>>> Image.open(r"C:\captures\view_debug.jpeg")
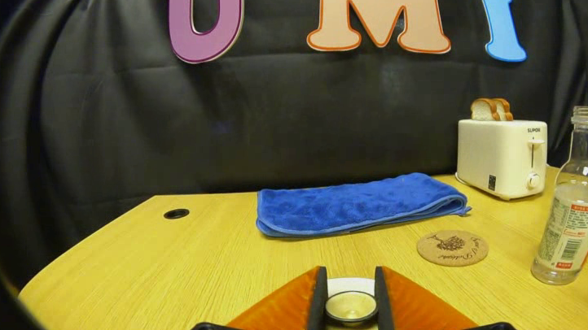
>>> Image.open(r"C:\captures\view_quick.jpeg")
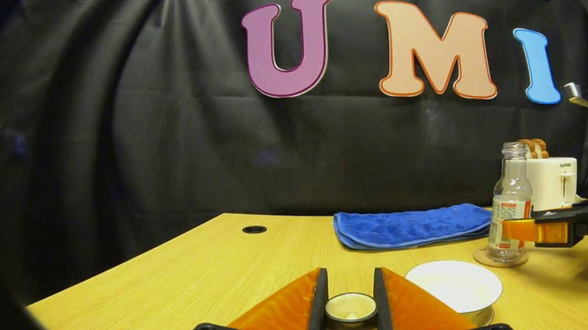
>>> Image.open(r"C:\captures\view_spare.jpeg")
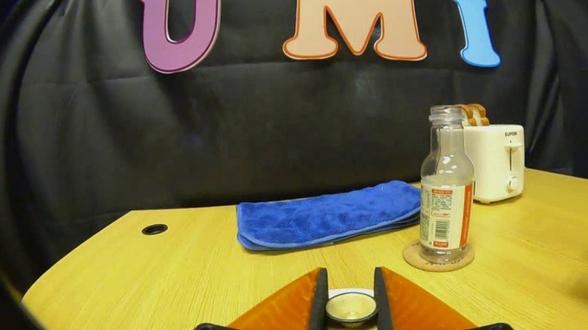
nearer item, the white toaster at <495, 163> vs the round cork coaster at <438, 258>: the round cork coaster
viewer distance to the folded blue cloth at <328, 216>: 0.368 meters
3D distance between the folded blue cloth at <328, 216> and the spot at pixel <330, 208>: 0.031 meters
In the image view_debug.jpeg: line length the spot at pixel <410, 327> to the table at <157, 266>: 0.298 meters
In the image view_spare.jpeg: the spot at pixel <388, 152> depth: 0.558 meters
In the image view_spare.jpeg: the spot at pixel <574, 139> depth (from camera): 0.499 meters
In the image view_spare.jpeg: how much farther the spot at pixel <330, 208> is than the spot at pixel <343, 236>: 0.068 meters
